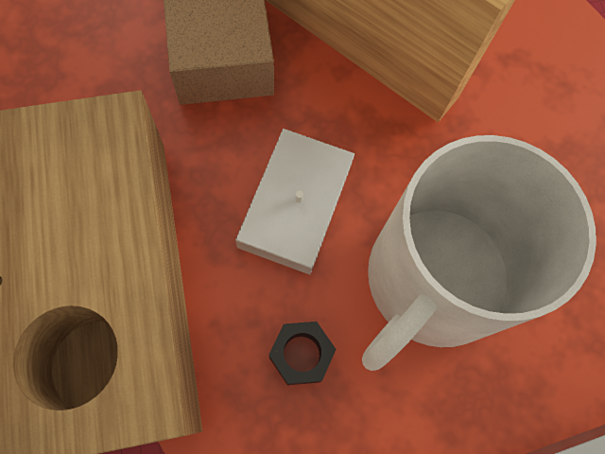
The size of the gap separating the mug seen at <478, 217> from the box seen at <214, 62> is 11 cm.
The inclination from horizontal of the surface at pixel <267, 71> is 90°.
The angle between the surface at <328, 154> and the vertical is 90°.
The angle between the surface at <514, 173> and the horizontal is 90°.
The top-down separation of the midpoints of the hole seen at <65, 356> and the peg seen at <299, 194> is 14 cm.
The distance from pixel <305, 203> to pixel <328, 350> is 9 cm.
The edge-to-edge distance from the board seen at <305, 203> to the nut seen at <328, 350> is 3 cm.
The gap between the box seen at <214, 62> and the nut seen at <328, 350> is 15 cm.
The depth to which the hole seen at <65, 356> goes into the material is 5 cm.
